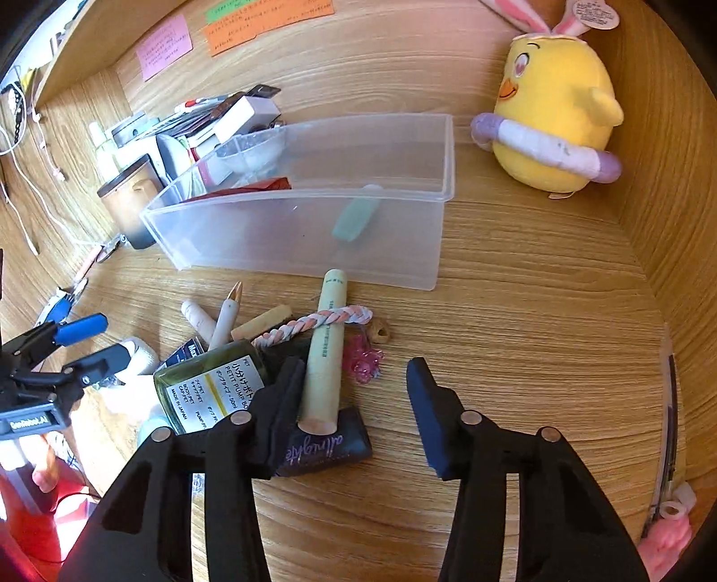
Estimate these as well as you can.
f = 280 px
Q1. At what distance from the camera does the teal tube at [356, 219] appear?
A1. 14.4 cm

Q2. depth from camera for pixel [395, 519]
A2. 9.5 cm

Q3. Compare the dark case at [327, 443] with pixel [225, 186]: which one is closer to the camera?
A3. the dark case at [327, 443]

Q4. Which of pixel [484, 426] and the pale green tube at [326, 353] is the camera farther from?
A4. the pale green tube at [326, 353]

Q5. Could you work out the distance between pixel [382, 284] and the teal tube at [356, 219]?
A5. 5.6 cm

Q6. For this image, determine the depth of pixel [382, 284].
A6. 18.6 cm

